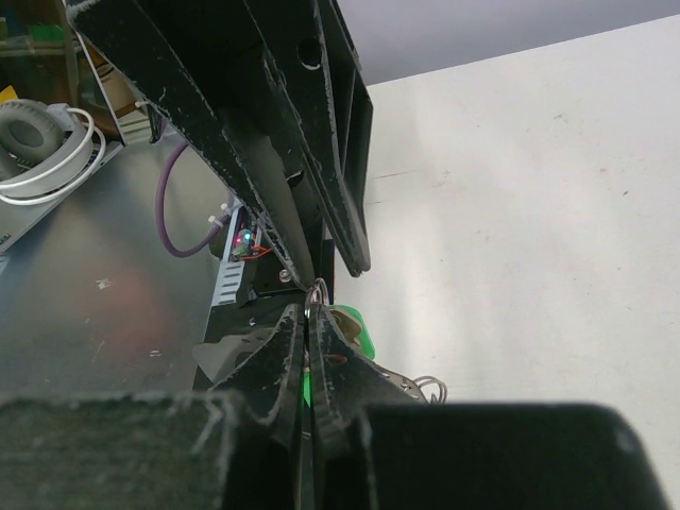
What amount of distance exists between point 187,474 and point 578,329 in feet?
1.24

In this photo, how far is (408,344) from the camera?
0.38 metres

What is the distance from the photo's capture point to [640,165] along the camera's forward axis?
1.468 feet

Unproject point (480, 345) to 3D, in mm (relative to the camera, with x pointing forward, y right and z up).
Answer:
(362, 109, -71)

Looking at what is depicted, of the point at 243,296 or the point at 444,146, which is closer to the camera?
the point at 243,296

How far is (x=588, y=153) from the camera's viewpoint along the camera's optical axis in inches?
18.62

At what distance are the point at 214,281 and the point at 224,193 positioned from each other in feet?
0.46

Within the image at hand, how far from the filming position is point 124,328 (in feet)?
1.52

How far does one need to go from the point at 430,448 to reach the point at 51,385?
20.20 inches

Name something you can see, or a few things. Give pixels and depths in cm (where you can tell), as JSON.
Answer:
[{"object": "metal shelf", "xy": [95, 287], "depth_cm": 51.6}, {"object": "green tag", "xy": [368, 345]}]

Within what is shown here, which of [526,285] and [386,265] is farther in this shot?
[386,265]

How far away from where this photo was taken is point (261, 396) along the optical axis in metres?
0.07

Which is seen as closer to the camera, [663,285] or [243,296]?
[663,285]

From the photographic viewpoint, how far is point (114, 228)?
0.58 metres

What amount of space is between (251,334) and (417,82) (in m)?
0.42

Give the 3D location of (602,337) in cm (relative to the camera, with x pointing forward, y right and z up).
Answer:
(34.6, 19.2, -6.0)

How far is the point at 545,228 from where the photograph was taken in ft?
1.39

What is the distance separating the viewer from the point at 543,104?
0.54m
